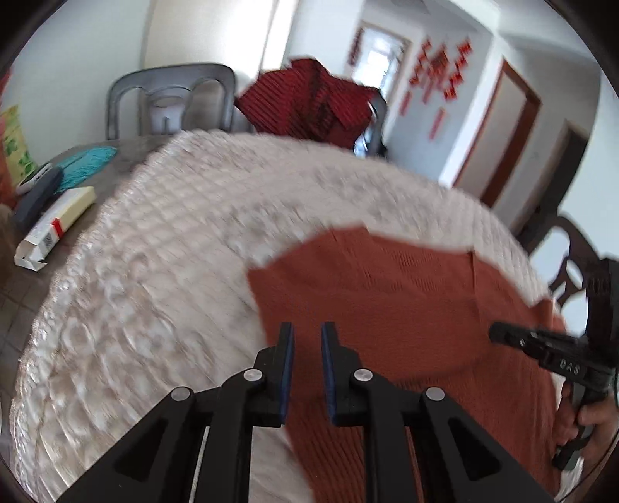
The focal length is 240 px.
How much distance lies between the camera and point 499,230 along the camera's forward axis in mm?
453

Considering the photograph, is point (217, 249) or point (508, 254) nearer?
point (217, 249)

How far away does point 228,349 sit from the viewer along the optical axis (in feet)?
0.475

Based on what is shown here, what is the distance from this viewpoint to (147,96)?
1.381ft

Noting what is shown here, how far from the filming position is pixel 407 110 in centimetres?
244.9

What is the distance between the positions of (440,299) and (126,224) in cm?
33.1

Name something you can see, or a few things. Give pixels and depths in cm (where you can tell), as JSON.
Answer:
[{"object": "dark chair", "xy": [573, 263]}, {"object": "grey chair", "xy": [170, 101], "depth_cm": 46.2}]

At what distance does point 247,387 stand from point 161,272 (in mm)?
148

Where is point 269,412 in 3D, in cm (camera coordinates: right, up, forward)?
(-1.1, -4.5, 6.3)

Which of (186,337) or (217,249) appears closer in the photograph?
(186,337)

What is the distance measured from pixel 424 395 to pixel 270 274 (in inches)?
5.60

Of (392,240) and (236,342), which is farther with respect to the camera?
(392,240)

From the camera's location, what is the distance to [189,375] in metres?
0.125

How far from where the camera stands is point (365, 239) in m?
0.246

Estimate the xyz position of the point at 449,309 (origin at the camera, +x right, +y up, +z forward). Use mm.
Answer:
(141, -42, 201)

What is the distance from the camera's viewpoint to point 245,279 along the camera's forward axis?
18.9 centimetres

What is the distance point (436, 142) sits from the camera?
1.991m

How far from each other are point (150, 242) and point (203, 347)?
120 millimetres
